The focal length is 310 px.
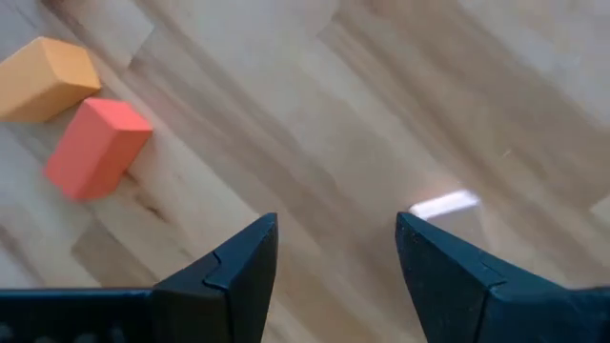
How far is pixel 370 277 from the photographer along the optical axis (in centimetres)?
18.6

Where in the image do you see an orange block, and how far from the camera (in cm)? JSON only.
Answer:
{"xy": [43, 78], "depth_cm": 18.5}

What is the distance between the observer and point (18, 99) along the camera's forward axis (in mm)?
191

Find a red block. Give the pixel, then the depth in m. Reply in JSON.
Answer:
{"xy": [94, 148], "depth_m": 0.182}

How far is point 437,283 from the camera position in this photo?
77mm

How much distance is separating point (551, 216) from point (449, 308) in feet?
0.425

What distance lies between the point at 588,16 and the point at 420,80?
81 mm

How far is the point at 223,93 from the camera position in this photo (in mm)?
192

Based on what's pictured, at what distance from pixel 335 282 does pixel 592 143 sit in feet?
0.509

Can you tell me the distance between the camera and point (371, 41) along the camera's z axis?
0.558ft

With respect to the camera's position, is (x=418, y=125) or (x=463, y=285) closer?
(x=463, y=285)

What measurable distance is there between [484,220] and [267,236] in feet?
0.444

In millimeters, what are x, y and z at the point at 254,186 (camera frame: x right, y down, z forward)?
(-35, 9, 195)

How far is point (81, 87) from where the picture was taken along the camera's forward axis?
19.8cm

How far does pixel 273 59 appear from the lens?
18.3 centimetres

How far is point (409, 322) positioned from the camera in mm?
184

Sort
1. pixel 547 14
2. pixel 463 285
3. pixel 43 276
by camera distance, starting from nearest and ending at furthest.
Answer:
pixel 463 285, pixel 547 14, pixel 43 276

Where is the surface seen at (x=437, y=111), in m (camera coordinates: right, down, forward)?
(0.068, -0.032, 0.167)
